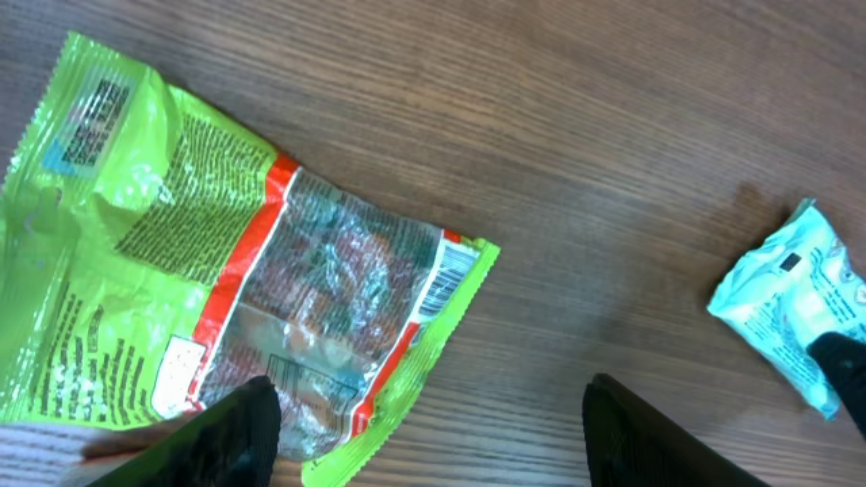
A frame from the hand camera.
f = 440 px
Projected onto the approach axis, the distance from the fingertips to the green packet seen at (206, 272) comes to 67 mm.
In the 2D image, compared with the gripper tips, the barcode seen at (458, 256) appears higher.
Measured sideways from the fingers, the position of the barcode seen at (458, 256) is 11 mm right.
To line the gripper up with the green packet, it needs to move 82 mm left.
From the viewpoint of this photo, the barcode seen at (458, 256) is 189 mm away.
